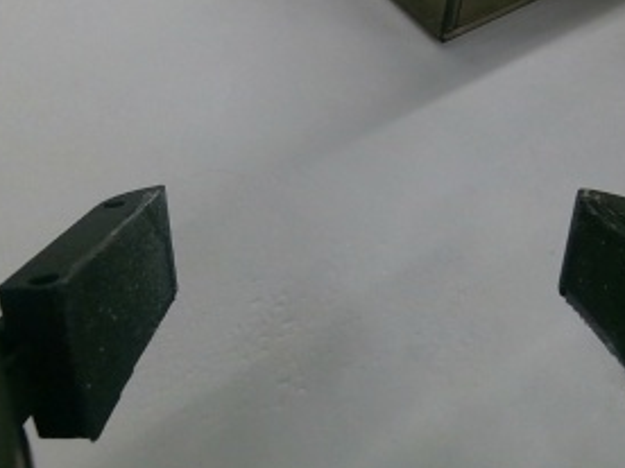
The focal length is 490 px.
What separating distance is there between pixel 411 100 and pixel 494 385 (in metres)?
0.113

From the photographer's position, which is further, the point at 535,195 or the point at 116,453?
the point at 535,195

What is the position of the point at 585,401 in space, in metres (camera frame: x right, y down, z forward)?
(0.079, 0.048, 0.138)

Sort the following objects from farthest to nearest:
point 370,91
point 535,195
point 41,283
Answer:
point 370,91
point 535,195
point 41,283

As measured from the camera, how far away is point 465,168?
17.8cm

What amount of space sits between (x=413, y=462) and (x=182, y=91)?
16.2 centimetres

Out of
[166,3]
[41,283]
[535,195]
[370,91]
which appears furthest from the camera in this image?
[166,3]

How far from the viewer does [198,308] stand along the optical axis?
159mm

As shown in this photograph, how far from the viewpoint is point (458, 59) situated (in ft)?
0.671

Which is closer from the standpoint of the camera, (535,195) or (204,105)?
(535,195)

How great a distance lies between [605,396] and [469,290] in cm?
4.8

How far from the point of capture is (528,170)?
0.579 ft

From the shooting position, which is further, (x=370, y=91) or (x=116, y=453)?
(x=370, y=91)

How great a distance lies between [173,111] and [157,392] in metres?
0.109

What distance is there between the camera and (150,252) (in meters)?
0.093

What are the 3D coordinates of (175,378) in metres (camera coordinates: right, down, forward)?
(-0.041, 0.043, 0.149)

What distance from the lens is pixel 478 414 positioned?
138 millimetres

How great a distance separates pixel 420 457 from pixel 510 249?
0.073 metres

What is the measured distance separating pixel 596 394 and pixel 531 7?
0.562 ft

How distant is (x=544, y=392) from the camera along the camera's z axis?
5.51 inches

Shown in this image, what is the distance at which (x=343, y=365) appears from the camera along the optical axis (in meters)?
0.147

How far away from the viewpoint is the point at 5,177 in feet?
0.616

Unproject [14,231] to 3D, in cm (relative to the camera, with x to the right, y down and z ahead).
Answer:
(-10.4, -0.1, 17.6)
